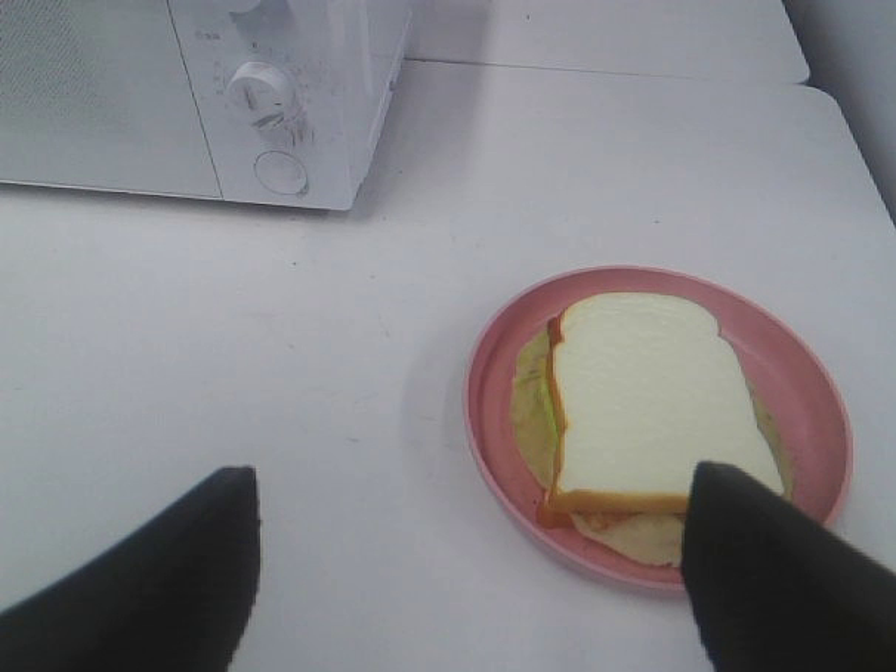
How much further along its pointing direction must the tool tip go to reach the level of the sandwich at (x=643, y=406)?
Close to 0.234m.
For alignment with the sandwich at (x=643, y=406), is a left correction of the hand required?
No
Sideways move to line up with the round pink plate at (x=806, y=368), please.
Maybe 0.201m right.
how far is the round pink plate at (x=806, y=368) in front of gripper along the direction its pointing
About 0.292m along the axis.
